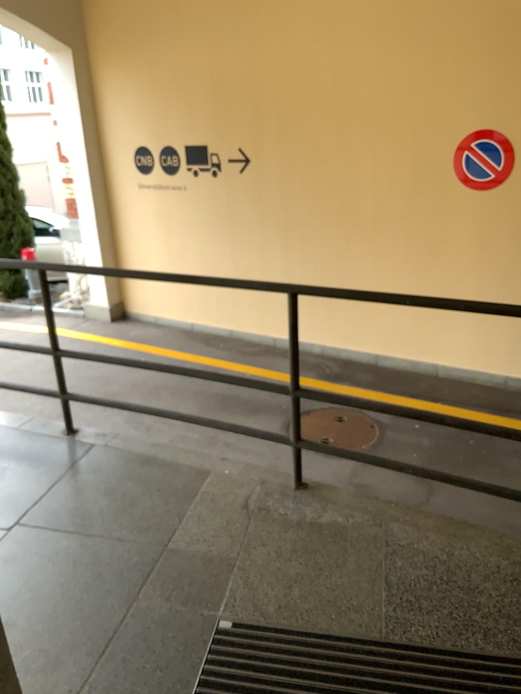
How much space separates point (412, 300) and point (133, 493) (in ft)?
4.82

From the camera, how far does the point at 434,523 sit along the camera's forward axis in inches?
91.5

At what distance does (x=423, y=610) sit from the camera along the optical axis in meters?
1.92

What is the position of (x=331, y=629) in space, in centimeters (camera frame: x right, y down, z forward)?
(23, 93, 186)

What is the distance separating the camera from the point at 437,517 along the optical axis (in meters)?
2.37

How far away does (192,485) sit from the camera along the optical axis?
2648 millimetres

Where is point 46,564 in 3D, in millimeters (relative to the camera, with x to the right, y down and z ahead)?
(-803, 846, 2195)

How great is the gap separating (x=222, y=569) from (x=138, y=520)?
0.47m

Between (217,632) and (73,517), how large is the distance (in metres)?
0.88

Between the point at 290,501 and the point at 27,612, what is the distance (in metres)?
1.08

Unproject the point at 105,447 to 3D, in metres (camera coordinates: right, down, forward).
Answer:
(-0.79, 0.56, 3.01)

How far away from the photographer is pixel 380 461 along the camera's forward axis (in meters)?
2.21

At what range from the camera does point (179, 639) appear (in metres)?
1.86

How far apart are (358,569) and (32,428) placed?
2.00 meters

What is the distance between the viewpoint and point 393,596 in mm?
1978

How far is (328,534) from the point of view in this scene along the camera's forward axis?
230 cm

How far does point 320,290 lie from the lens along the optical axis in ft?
7.28
